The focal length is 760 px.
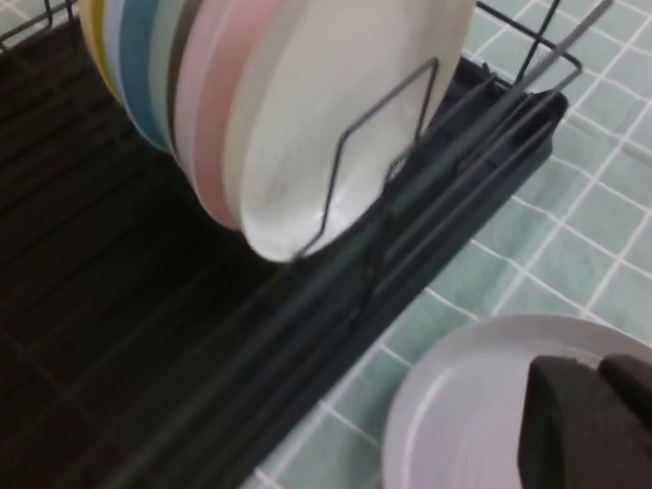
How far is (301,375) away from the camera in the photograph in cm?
39.4

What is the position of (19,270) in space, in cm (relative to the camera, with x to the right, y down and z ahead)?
(-16.9, 1.4, 41.6)

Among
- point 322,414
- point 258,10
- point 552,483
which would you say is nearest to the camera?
point 552,483

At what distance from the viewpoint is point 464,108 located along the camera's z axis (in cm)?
50.4

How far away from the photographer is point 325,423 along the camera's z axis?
1.272ft

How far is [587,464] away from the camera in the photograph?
82 mm

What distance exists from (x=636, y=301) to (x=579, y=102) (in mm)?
158

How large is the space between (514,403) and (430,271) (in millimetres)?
87

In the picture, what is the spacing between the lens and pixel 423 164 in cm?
47.6

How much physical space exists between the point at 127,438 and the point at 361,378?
4.87 inches

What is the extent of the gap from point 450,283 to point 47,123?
10.71 inches

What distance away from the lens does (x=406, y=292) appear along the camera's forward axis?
0.430 metres

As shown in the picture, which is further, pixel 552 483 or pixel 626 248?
pixel 626 248

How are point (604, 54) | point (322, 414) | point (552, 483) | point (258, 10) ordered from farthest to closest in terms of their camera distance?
point (604, 54) > point (322, 414) > point (258, 10) > point (552, 483)

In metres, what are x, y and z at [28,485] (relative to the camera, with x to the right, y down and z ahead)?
(-0.137, 0.111, 0.347)

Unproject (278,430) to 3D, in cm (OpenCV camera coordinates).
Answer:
(-2.4, 9.3, 37.9)

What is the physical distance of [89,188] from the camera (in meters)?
0.452

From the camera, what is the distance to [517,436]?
38.8 cm

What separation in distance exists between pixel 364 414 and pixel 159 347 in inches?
4.38

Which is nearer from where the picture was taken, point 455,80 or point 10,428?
point 10,428

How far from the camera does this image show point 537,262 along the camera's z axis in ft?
1.482

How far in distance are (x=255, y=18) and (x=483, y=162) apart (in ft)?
0.708

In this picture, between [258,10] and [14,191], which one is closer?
[258,10]
